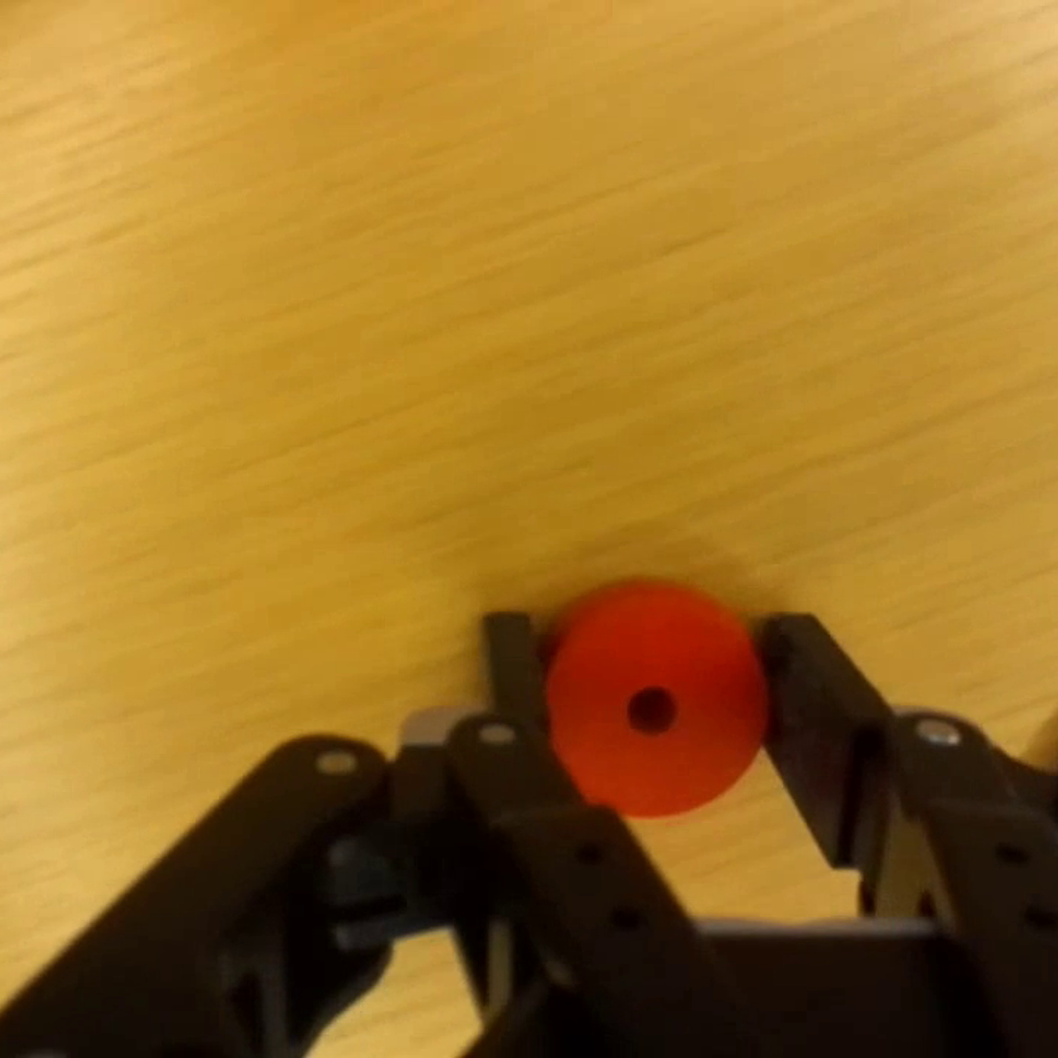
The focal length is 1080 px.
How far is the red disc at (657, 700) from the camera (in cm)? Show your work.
Real size ≈ 3.5 cm
Edges: (657, 582), (657, 814)
Size in pixels = 814 - 582 = 232 px
Distance from the camera = focal length · real size / size in pixels = 1080 · 3.5 / 232 = 16.3 cm
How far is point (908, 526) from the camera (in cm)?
16.7
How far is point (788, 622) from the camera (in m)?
0.161
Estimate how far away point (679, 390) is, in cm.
16.2
